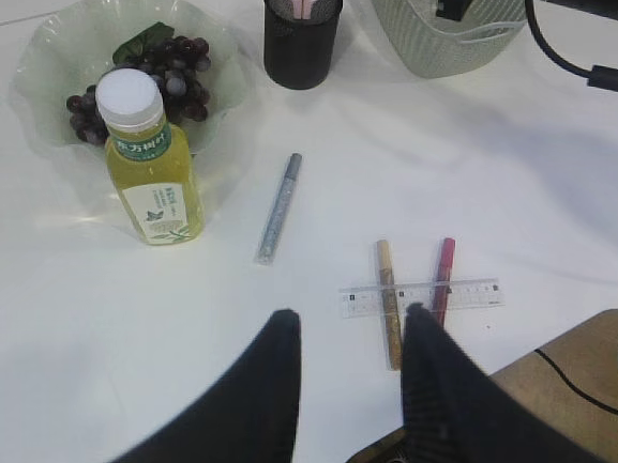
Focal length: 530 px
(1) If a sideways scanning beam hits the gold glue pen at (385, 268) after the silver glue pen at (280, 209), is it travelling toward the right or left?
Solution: Right
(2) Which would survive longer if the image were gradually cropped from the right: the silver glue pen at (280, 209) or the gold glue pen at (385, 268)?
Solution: The silver glue pen
